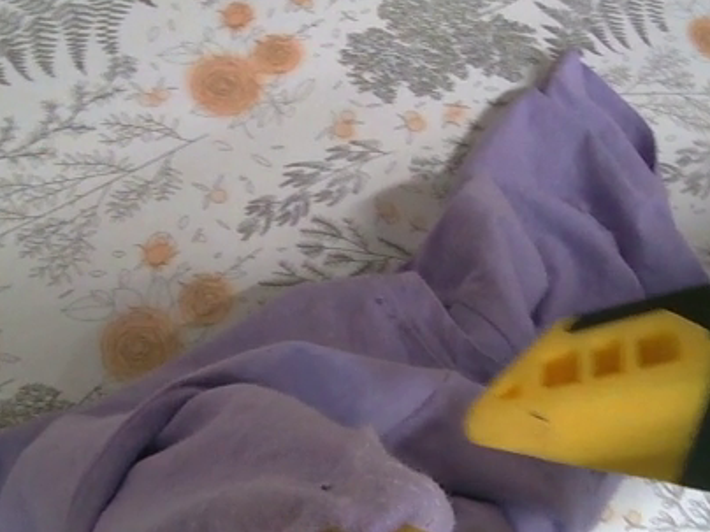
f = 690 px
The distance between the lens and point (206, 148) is 41 centimetres.
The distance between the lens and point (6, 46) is 41 centimetres.
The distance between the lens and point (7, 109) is 39 centimetres.
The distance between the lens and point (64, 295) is 36 centimetres.
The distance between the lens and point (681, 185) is 46 centimetres.
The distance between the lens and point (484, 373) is 31 centimetres.
